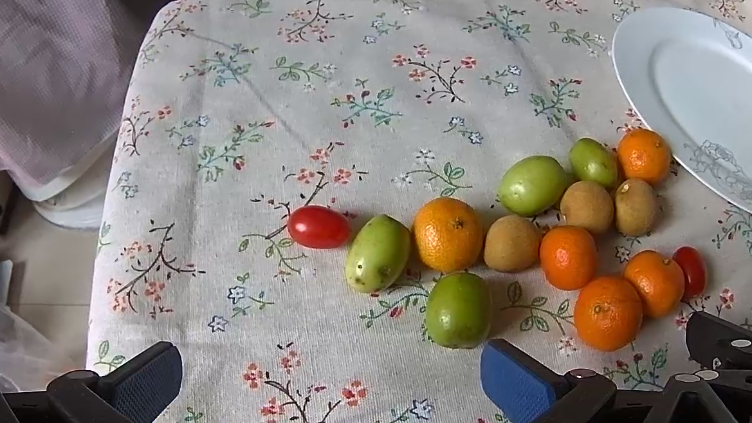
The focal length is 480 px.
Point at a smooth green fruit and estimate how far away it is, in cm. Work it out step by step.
Pixel: (379, 252)
Edges: (356, 290), (398, 221)
Size in pixels = √((398 − 356)² + (290 − 221)²) = 81 px
Actual size ≈ 3.6 cm
Distance from the camera = focal length × actual size / size in pixels = 480 × 3.6 / 81 = 21.3 cm
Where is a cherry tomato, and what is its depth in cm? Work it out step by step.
Pixel: (315, 225)
Edges: (287, 227), (350, 227)
Size in pixels = 350 − 287 = 63 px
Actual size ≈ 3.0 cm
Distance from the camera = focal length × actual size / size in pixels = 480 × 3.0 / 63 = 22.9 cm
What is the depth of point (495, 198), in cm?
24.2
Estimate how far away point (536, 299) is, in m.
0.211
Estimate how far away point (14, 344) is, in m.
0.468
